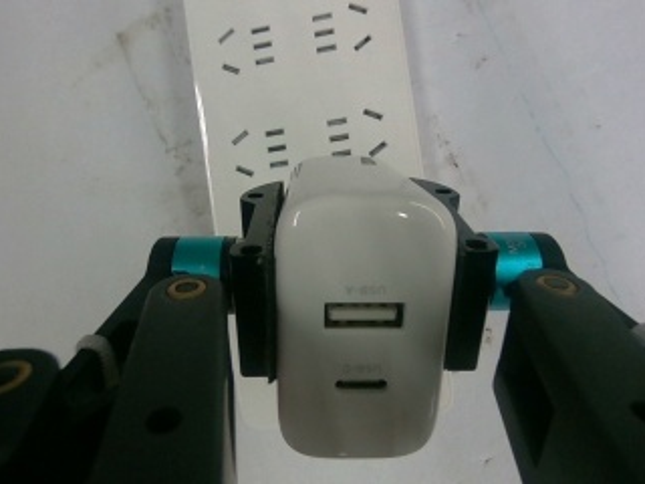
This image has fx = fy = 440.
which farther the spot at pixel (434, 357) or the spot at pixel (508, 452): The spot at pixel (508, 452).
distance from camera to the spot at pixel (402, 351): 86 mm.
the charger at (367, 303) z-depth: 84 mm.
